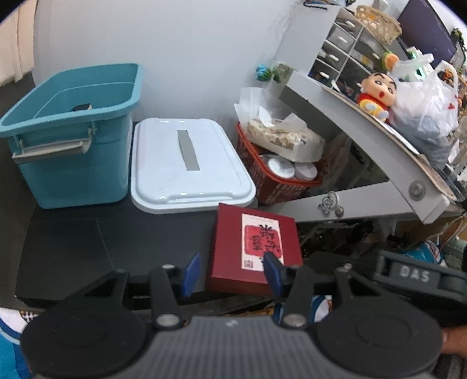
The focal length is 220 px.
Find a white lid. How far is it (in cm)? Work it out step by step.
Pixel: (278, 165)
Endpoints: (268, 160), (294, 174)
Size in pixels = sqrt((294 - 268)^2 + (174 - 160)^2) = 30 px
Actual size: about 5.3 cm
Distance = focal length * actual size / size in pixels = 220 * 5.3 / 30 = 38.9 cm
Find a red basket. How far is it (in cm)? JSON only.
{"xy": [273, 190], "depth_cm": 39.4}
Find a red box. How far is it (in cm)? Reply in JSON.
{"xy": [244, 233], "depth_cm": 25.5}
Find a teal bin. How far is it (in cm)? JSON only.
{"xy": [95, 147], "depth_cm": 20.4}
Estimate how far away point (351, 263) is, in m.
0.141
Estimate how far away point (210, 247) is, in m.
0.276
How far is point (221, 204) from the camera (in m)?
0.281
